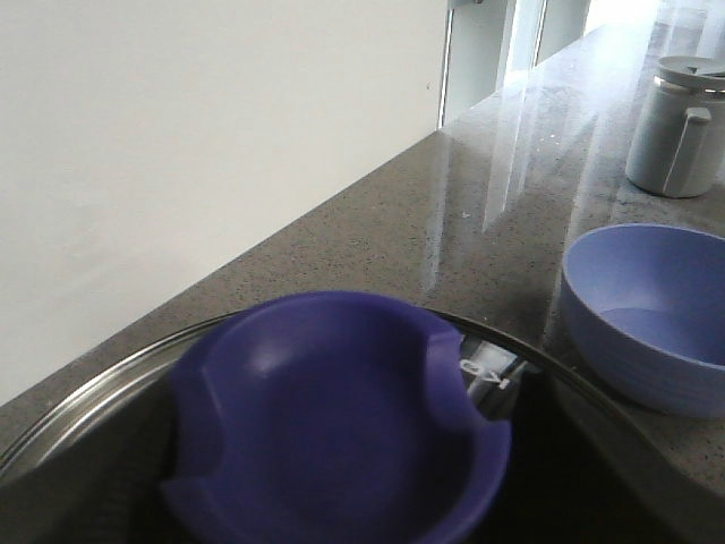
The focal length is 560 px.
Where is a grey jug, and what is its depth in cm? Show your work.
Pixel: (677, 126)
Edge pixels: (666, 196), (702, 57)
Size in the image = sqrt((702 - 666)**2 + (196 - 57)**2) = 144 px
Physical size ~ 14.4 cm
Depth = focal length * physical size / size in the image = 560 * 14.4 / 144 = 56.0 cm
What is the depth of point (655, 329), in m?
0.393
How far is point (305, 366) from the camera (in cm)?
10.9
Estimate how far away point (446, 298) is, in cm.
43.4
